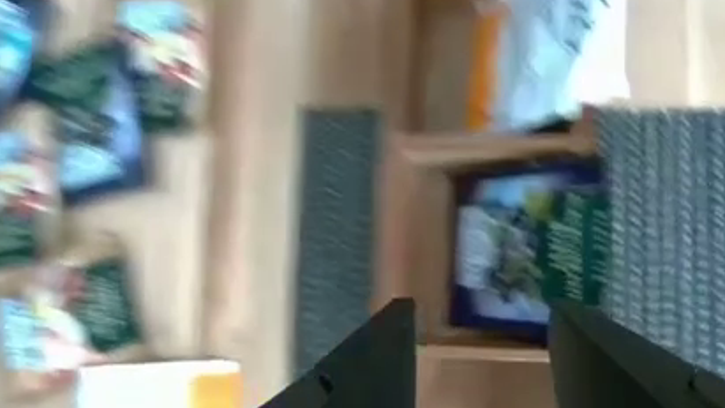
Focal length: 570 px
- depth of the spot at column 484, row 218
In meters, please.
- 0.223 m
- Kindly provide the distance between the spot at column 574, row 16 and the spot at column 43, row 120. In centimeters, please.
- 25.3 cm
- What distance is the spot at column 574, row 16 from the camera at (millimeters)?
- 186 mm
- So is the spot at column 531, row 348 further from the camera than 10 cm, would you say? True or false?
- true
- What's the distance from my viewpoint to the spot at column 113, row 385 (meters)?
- 0.272 m
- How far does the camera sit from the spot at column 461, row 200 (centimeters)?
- 23.8 cm
